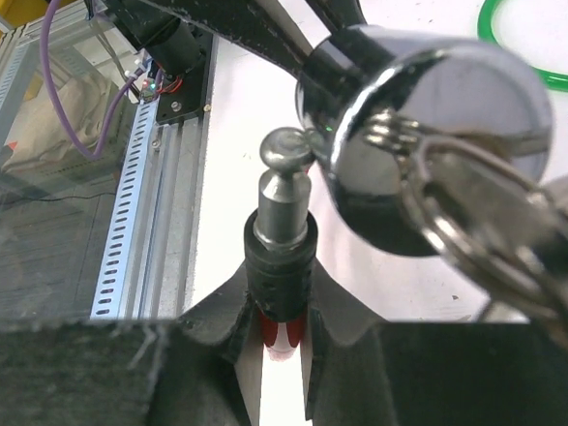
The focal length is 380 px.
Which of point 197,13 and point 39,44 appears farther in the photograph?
point 39,44

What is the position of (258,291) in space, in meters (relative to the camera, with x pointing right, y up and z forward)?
(-0.006, -0.020, 0.094)

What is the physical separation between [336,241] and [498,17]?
28.6cm

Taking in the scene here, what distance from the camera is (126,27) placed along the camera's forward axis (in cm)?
43.4

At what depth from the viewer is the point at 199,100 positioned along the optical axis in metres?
0.483

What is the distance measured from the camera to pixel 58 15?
794mm

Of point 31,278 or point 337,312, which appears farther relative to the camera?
point 31,278

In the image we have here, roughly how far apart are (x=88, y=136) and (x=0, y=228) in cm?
35.4

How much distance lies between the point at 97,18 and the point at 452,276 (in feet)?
2.632

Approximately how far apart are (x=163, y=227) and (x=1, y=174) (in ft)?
1.593

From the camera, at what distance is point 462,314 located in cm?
27.5

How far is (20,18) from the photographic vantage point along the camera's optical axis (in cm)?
230.2

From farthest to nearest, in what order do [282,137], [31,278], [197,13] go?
[31,278] > [197,13] > [282,137]

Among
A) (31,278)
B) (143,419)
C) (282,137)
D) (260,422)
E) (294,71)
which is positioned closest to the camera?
(143,419)

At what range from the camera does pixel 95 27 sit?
745mm

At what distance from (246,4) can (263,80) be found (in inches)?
14.39

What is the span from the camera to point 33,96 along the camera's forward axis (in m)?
0.825

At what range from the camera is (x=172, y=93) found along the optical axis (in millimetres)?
512

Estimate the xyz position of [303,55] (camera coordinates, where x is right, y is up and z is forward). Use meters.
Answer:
(0.007, 0.054, 0.128)

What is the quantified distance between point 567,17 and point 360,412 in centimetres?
44.9

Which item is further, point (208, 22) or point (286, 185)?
point (208, 22)

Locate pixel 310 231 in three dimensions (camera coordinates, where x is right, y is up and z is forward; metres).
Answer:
(0.006, -0.004, 0.086)

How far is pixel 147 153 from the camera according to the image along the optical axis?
0.487 m
